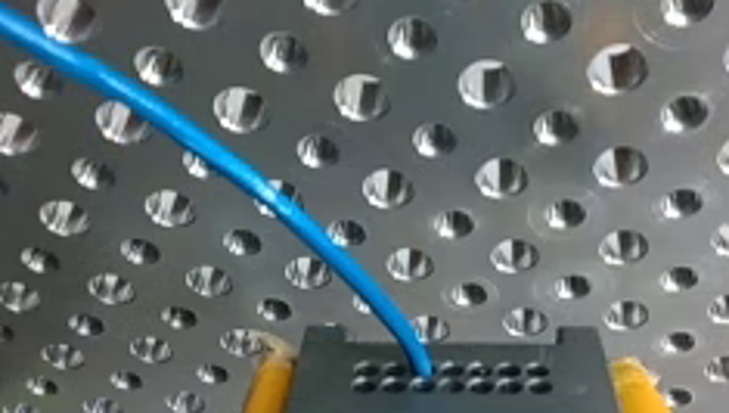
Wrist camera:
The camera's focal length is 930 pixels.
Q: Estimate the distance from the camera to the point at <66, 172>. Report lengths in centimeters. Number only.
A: 16.7
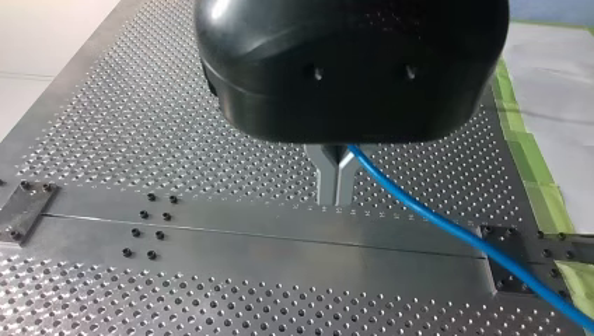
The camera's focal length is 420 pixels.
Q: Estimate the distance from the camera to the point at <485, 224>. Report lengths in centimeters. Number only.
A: 58.1
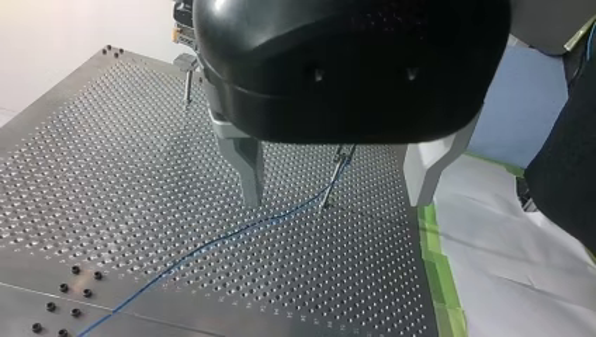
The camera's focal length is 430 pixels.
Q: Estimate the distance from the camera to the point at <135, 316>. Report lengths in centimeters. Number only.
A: 54.8
